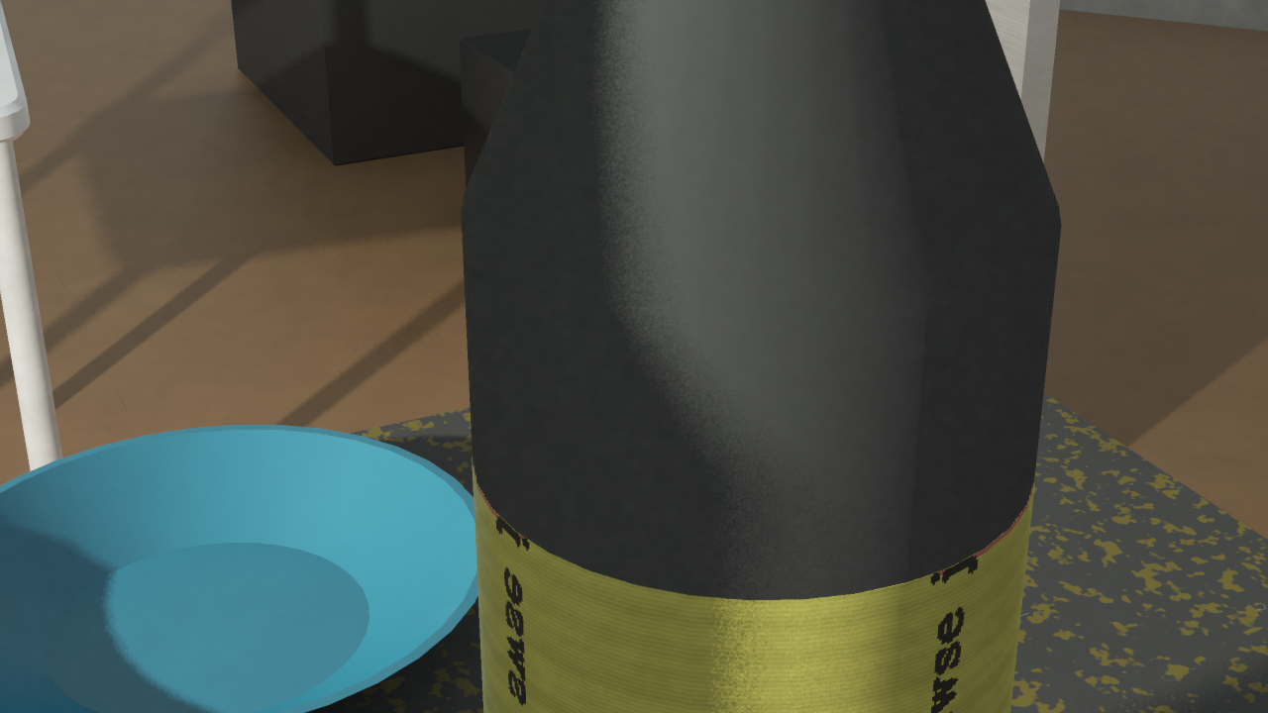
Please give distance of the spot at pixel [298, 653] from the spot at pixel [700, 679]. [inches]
10 inches
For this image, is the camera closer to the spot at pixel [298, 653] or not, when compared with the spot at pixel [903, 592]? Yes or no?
No
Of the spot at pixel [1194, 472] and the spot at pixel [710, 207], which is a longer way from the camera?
The spot at pixel [1194, 472]
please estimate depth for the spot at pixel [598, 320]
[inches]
8 inches
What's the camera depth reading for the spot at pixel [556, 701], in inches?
9 inches
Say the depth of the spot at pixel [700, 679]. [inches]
9 inches
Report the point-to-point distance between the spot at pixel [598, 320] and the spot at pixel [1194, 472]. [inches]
68 inches
